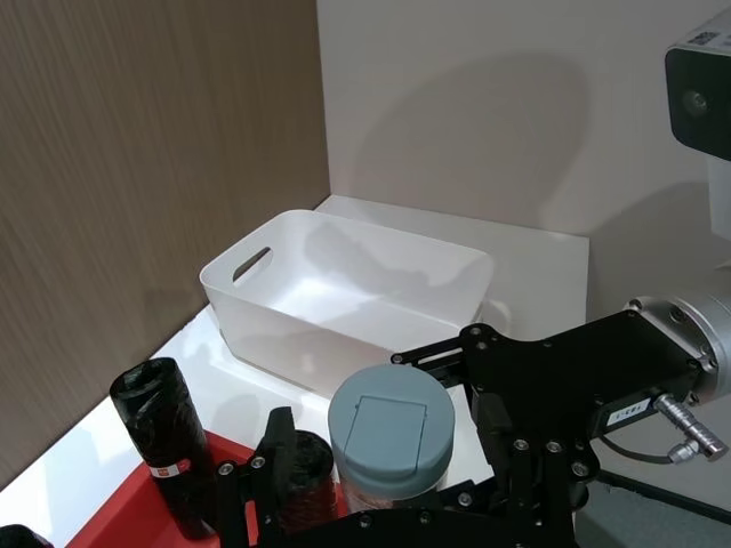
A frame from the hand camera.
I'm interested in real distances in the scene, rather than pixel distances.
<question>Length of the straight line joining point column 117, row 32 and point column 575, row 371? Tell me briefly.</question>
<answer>Roughly 49.5 cm in a straight line.</answer>
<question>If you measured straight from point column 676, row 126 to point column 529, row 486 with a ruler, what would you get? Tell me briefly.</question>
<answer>Around 14.6 cm.</answer>
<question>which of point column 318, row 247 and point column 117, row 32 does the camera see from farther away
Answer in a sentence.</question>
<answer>Point column 318, row 247, it's more distant.</answer>
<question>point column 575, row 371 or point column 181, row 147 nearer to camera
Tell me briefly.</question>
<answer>Looks like point column 575, row 371.</answer>
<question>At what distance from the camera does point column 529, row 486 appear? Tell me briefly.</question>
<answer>14.6 cm from the camera.</answer>
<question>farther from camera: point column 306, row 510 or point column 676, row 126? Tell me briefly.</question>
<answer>Point column 306, row 510, I'd say.</answer>
